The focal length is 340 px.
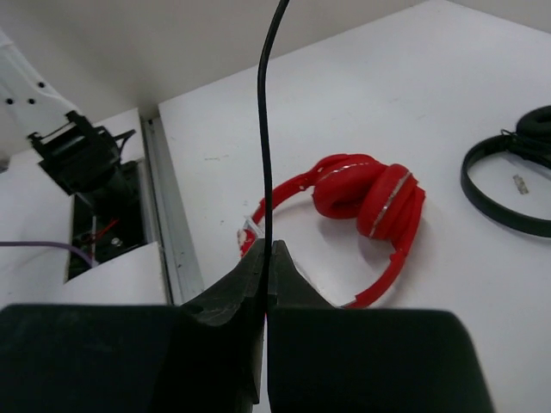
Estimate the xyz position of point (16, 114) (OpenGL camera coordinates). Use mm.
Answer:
(-288, 96, -361)

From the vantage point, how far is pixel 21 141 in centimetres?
67.5

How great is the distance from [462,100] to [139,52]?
57.8 centimetres

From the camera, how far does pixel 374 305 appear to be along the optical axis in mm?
332

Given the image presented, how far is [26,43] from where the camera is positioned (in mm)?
567

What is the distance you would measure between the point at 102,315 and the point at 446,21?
0.86m

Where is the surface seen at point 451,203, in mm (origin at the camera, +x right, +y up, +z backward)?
(198, 1, -394)

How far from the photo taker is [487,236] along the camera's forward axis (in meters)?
0.36

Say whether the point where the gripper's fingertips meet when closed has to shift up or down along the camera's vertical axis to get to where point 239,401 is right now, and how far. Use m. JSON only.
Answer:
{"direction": "down", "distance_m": 0.022}

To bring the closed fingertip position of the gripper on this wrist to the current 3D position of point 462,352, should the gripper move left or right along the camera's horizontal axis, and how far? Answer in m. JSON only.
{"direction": "right", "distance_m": 0.022}

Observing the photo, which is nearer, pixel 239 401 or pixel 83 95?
pixel 239 401

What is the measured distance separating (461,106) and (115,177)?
51.5cm

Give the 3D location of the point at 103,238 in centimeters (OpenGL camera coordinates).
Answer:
(-24.8, -4.8, -46.4)

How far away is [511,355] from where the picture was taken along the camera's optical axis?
27.9 centimetres

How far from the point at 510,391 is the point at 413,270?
0.406ft

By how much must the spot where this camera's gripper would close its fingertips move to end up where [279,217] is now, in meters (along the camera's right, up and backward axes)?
(0.001, 0.002, -0.285)

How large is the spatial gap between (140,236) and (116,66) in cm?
37.9

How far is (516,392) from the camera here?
0.26 meters

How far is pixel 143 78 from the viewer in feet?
2.21

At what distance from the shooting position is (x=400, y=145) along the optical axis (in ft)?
1.57

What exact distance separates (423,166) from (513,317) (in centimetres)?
21.0

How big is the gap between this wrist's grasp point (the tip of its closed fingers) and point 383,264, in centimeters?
24.2

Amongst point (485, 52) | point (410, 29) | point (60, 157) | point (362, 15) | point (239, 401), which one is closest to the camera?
point (239, 401)

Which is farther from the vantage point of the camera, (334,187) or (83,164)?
(83,164)

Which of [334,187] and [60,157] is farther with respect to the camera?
[60,157]

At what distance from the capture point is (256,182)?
0.49 m

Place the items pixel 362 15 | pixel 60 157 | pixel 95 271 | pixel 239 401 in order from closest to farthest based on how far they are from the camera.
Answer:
pixel 239 401, pixel 60 157, pixel 95 271, pixel 362 15
